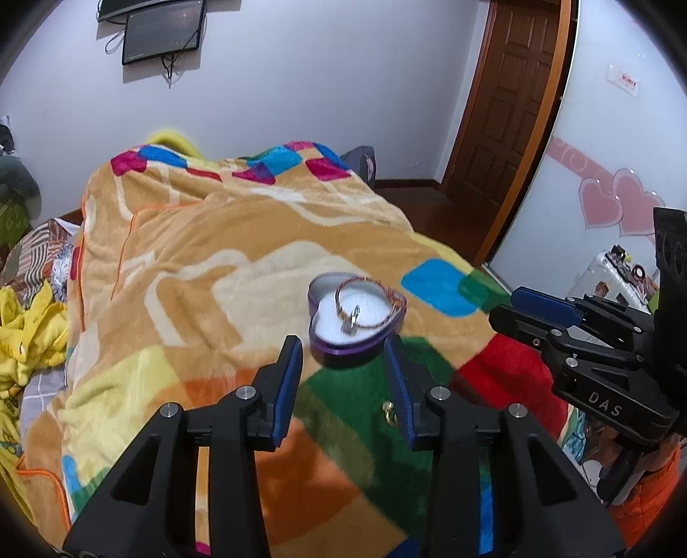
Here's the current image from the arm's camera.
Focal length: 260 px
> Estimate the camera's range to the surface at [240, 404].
7.1 cm
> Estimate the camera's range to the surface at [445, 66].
139.4 cm
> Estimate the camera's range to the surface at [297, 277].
31.7 cm
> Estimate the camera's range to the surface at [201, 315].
24.8 cm
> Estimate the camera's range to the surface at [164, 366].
17.0 cm
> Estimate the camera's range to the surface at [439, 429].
6.5 cm
